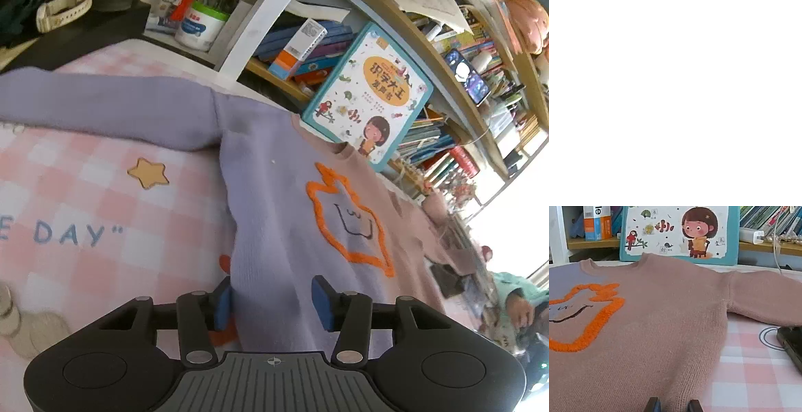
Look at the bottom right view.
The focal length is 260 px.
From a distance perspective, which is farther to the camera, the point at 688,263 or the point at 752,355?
the point at 688,263

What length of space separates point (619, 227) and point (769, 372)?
0.530 metres

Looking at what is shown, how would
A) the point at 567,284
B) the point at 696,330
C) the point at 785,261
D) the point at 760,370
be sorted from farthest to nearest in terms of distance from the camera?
1. the point at 785,261
2. the point at 567,284
3. the point at 696,330
4. the point at 760,370

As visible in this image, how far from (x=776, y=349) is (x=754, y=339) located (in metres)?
0.026

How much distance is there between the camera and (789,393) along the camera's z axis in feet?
0.576

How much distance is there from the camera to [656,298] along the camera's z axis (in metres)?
0.319

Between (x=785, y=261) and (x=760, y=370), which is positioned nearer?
(x=760, y=370)

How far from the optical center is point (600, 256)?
629 mm

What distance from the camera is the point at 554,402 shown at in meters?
0.144

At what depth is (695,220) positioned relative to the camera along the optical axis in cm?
49.9

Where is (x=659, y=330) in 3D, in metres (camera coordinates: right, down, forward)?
(-0.015, 0.020, 0.245)

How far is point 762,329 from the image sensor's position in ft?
0.867

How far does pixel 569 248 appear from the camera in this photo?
59.5cm

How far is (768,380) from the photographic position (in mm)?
190

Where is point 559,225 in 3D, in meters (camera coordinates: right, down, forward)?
(-0.271, -0.206, 0.556)

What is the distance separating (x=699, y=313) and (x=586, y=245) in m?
0.418

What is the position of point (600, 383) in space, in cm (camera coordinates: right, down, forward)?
(-5.0, 4.8, 16.2)

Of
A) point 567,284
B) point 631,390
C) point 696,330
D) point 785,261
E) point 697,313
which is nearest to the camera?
point 631,390

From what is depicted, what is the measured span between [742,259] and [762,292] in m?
0.213

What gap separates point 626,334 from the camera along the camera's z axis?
240mm

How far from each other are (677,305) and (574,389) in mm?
167

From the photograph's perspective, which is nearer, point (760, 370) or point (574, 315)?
point (760, 370)

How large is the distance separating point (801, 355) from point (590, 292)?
0.897 feet
